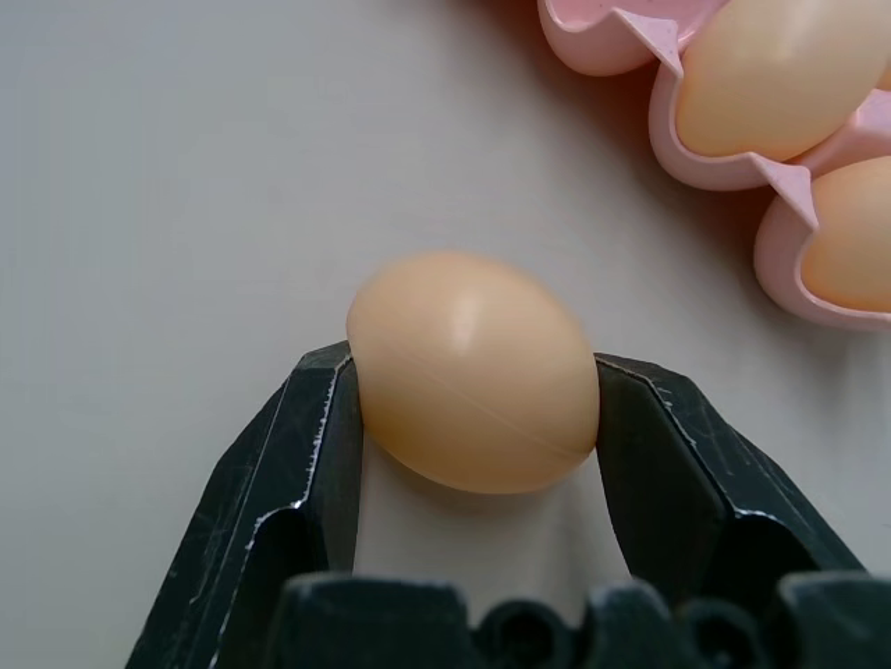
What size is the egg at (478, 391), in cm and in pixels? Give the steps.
Physical size ~ 4.0 cm
Opposite edges: (454, 252), (497, 492)
Size in pixels = sqrt((497 - 454)**2 + (492 - 252)**2) = 244 px
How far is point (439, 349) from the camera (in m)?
0.082
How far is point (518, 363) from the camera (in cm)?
8.2
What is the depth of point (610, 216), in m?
0.140
